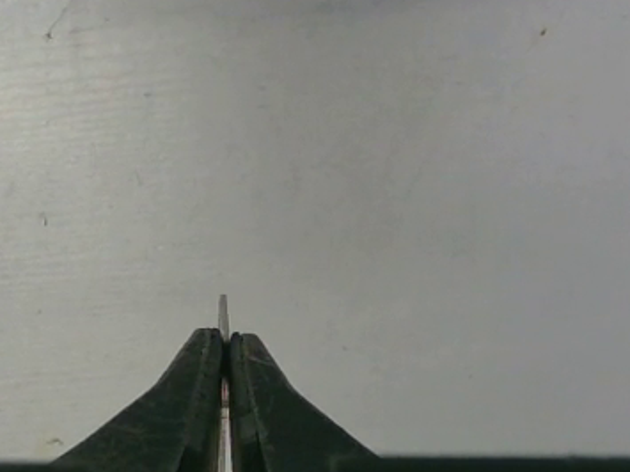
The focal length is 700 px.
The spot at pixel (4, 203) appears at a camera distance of 24.2 centimetres.
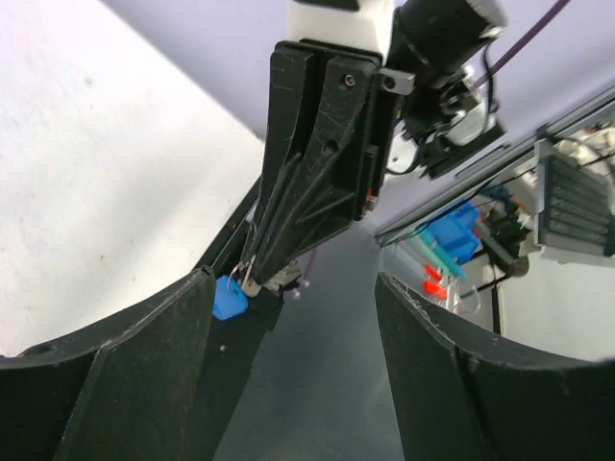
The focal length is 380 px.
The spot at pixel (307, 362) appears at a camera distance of 62.4 centimetres.
